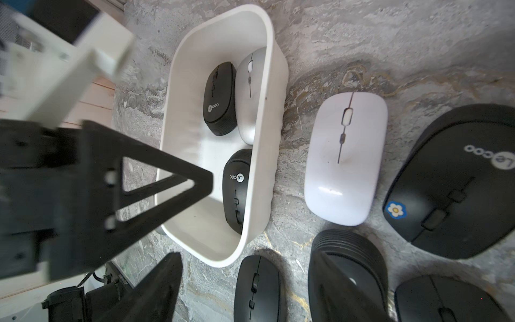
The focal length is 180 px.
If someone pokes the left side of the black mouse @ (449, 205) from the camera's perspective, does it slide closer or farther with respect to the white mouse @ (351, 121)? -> farther
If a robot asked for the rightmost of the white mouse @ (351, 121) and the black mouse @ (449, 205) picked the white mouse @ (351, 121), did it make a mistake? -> yes
